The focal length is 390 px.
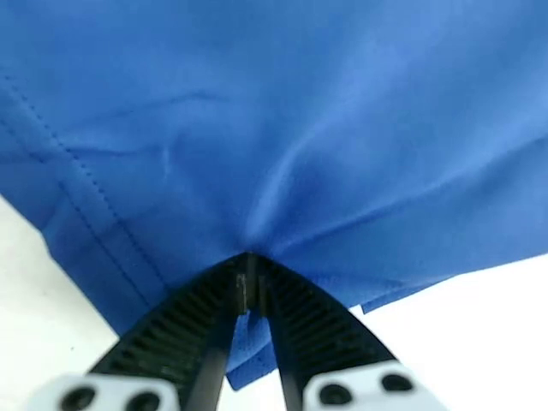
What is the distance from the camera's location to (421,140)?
4.93 inches

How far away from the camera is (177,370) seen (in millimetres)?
82

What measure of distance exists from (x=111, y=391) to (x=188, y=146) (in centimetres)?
6.8

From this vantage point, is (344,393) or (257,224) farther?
(257,224)

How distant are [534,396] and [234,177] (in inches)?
5.73

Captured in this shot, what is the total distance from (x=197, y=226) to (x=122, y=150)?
0.104 feet

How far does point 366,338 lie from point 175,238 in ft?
0.213

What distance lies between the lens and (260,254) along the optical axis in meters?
0.130

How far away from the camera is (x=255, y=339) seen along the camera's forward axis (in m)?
0.130

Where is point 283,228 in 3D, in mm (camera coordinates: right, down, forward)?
(4, 7, 129)

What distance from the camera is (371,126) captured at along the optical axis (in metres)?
0.122

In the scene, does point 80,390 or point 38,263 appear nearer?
point 80,390

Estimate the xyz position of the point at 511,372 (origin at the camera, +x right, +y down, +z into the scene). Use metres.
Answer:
(0.088, 0.061, 0.143)

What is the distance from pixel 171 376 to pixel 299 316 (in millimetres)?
33

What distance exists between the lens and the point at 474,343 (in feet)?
0.444

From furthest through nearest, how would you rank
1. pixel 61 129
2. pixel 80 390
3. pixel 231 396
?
pixel 231 396 > pixel 61 129 > pixel 80 390

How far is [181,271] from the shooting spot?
12.3cm

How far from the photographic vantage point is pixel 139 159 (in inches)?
4.53

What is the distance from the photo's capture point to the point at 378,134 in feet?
0.404

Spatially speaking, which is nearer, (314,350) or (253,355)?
(314,350)

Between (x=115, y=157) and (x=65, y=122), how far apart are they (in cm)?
1.6

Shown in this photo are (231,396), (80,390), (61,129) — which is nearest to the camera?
(80,390)

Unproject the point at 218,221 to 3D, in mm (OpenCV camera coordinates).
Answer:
(-17, 5, 124)
